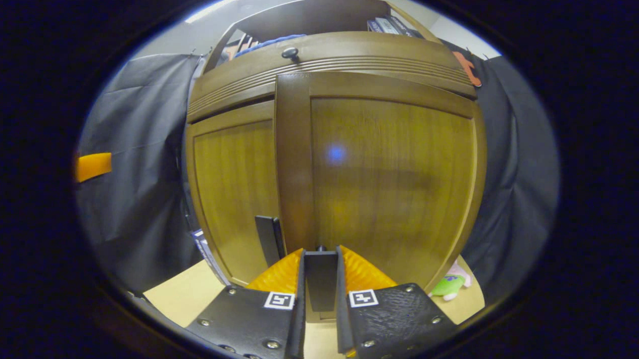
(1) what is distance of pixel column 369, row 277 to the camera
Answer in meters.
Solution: Approx. 0.086 meters
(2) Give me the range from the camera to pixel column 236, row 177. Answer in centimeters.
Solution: Approx. 23.0 centimeters
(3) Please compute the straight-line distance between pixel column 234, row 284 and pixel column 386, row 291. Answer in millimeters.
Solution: Approx. 507 millimeters
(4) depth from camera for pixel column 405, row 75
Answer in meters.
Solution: Approx. 0.132 meters
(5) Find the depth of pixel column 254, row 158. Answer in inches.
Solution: Approx. 8.4 inches
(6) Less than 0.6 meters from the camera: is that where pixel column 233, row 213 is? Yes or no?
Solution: Yes
